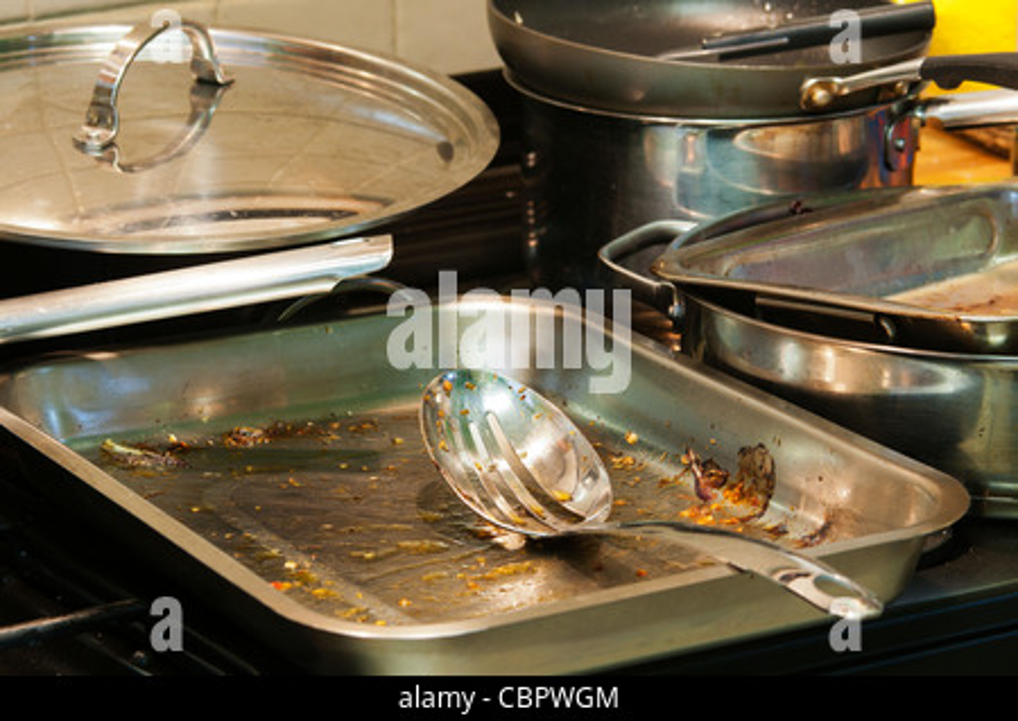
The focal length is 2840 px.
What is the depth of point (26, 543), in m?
1.382
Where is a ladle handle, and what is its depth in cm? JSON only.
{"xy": [770, 566], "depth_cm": 123.0}
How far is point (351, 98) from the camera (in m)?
1.742
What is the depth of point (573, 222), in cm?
166.1
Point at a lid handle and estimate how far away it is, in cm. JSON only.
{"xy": [116, 73], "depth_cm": 160.5}
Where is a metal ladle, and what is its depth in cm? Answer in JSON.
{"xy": [575, 484], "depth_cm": 142.0}
